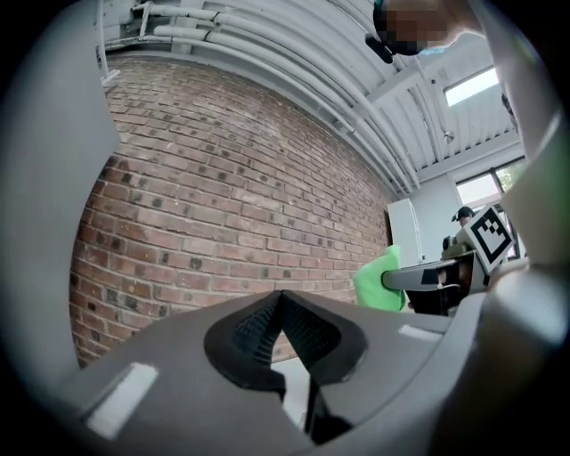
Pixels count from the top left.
pixel [280, 229] camera distance ... 60.6 cm
pixel [386, 140] depth ... 147.5 cm
range to pixel [204, 194] ... 46.5 cm
depth reading for pixel [238, 195] ... 53.7 cm
measured depth of pixel [223, 184] ... 51.1 cm
pixel [320, 244] depth value ... 71.8 cm
pixel [340, 186] range from camera ... 98.1 cm
distance between pixel [386, 140] and pixel [340, 186] ... 149.6 cm
